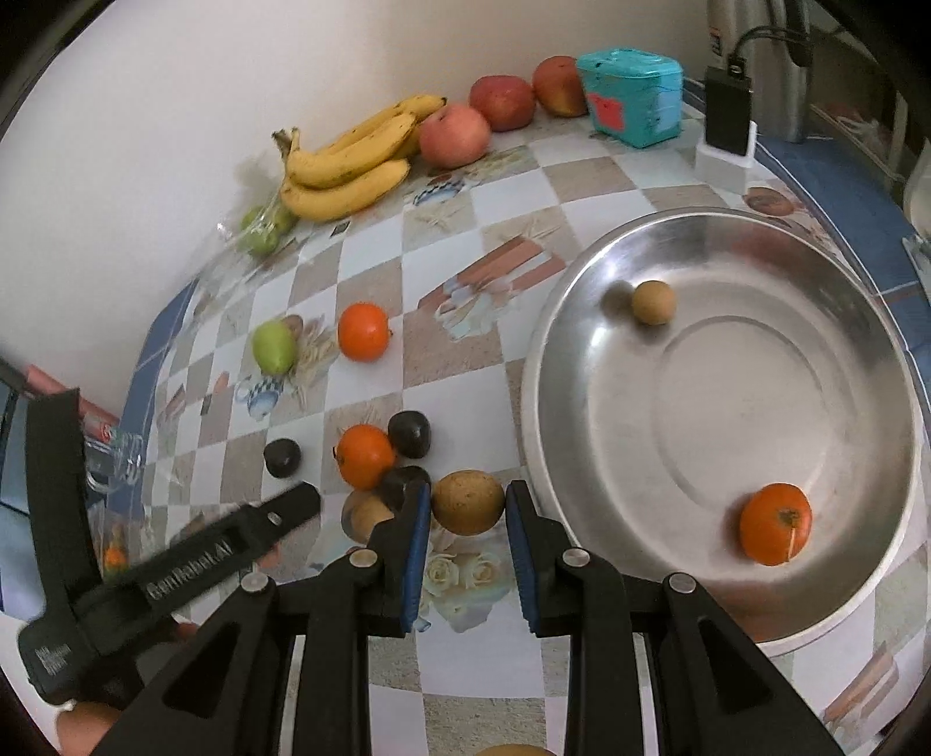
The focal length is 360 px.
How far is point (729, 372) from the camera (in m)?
0.152
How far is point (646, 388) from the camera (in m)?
0.168
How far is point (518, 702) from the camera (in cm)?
12.8
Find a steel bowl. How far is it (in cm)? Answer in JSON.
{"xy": [761, 363], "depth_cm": 14.5}
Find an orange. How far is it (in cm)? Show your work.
Pixel: (363, 332)
Edges: (364, 302), (364, 361)
Apparent size = 361 − 302 = 59 px
Physical size ≈ 3.8 cm
Depth = focal length × physical size / apparent size = 360 × 3.8 / 59 = 23.2 cm
